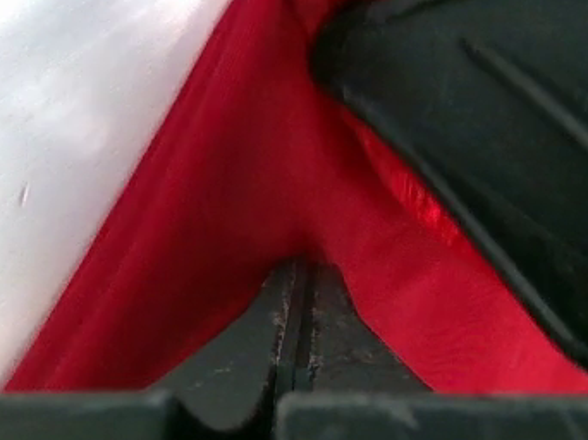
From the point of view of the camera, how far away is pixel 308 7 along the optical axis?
0.121 metres

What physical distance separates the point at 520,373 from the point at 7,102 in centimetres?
15.4

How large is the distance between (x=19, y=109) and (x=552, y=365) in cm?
16.5

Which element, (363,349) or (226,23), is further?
(226,23)

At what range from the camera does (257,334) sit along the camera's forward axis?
99mm

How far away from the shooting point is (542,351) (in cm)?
19.5

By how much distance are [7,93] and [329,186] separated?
0.207 ft

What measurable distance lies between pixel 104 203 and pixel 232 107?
0.093 feet

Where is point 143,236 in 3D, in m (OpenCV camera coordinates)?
(-0.026, 0.003, 0.120)

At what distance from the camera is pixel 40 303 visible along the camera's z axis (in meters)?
0.121

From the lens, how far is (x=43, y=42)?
105 millimetres

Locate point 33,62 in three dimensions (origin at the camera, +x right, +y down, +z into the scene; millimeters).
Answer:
(-40, -24, 105)

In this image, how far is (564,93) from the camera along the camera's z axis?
0.089m

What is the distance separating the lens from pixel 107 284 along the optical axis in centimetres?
12.1

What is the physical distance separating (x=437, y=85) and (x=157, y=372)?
75 mm

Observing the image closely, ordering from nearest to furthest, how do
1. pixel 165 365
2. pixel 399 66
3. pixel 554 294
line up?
1. pixel 554 294
2. pixel 399 66
3. pixel 165 365

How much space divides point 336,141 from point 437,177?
0.115ft

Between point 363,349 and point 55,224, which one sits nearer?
point 363,349

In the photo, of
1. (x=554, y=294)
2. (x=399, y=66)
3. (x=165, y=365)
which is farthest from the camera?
(x=165, y=365)

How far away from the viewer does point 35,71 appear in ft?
0.348

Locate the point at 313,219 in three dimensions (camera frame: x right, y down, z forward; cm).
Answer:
(0.4, 0.0, 14.0)

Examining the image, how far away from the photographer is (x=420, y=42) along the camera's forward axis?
108 mm
